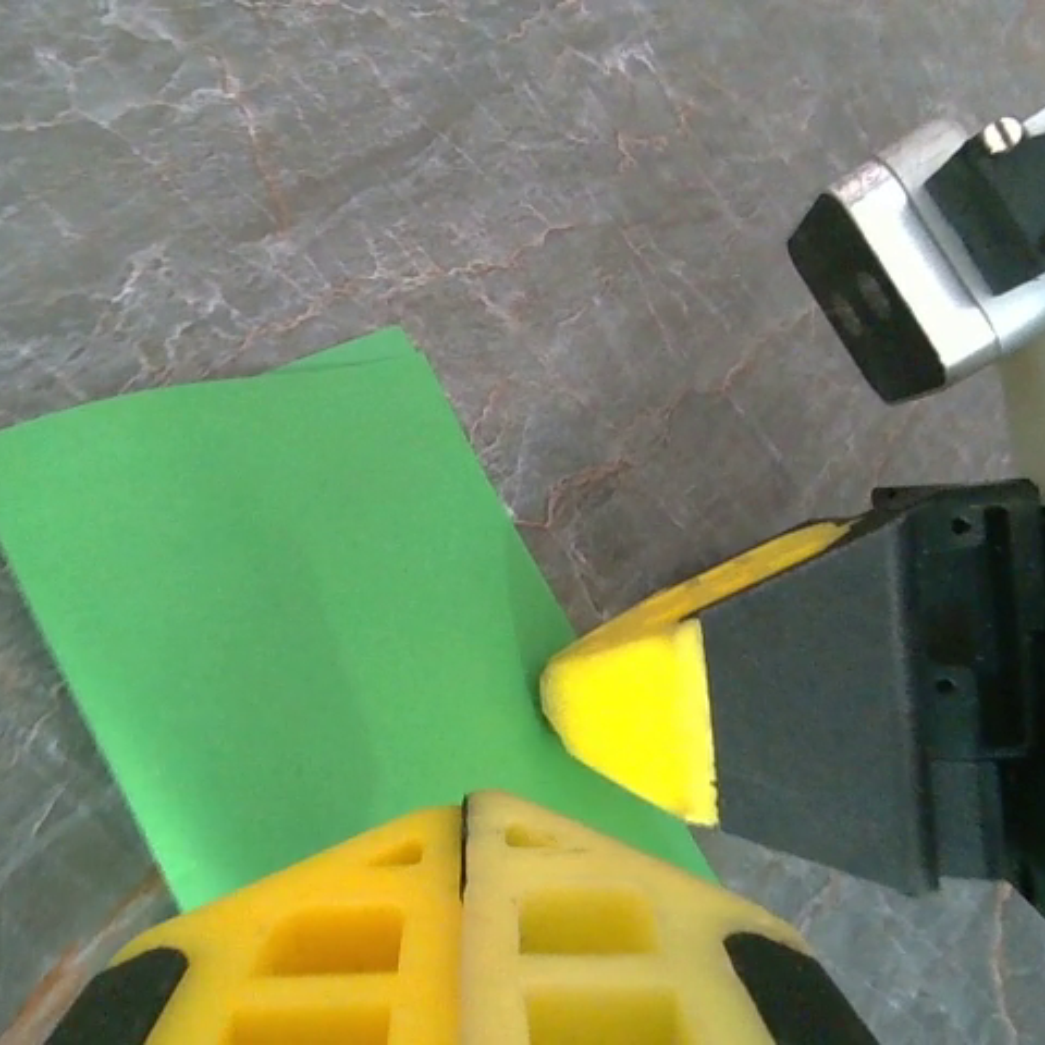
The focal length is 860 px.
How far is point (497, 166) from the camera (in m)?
0.209
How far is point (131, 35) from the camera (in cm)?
16.9
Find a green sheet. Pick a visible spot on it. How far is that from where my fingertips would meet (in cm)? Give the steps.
Where the fingertips would meet: at (479, 841), depth ≈ 9.4 cm
Green sheet: at (301, 621), depth ≈ 15.2 cm
Ahead = object depth − fingertip depth = 15.2 − 9.4 = 5.8 cm
Right of the fingertips ≈ -3.1 cm
Down from the fingertips ≈ -1.8 cm
Total distance = √(ahead² + right² + down²) = √(5.8² + (-3.1)² + (-1.8)²) = 6.8 cm
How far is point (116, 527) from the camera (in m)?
0.139
